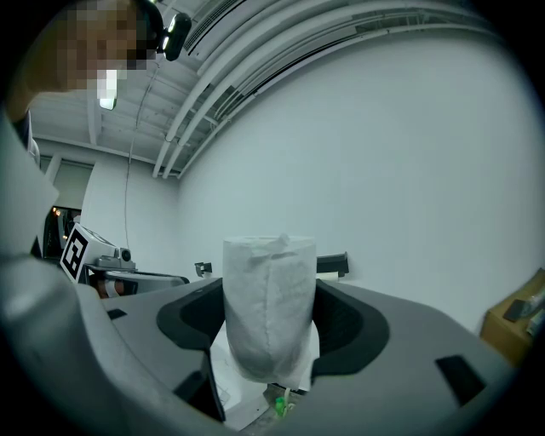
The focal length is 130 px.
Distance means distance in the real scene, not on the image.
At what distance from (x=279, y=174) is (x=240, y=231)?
0.505 m

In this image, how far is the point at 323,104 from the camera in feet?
2.215

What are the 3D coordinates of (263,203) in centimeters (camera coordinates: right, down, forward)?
(-6.2, -8.1, 85.6)

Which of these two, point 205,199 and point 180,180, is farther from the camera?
point 180,180

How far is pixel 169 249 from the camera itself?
5.869ft

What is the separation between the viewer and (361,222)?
0.517 m

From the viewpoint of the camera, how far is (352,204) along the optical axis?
21.66 inches

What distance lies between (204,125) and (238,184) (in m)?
1.450

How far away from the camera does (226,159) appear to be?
1.232 metres

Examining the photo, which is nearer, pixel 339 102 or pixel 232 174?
pixel 339 102

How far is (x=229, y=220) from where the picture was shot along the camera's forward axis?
105.9 centimetres

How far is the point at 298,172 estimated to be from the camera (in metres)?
0.733

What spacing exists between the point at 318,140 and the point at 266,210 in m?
0.548

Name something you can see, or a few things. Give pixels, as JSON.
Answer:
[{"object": "toilet paper roll", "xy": [268, 316]}]

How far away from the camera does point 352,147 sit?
56.4 centimetres

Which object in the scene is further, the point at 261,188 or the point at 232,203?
the point at 232,203

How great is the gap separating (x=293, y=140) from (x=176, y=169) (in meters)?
2.422

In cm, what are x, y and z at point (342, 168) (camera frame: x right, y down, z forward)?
(35.8, -24.0, 58.9)
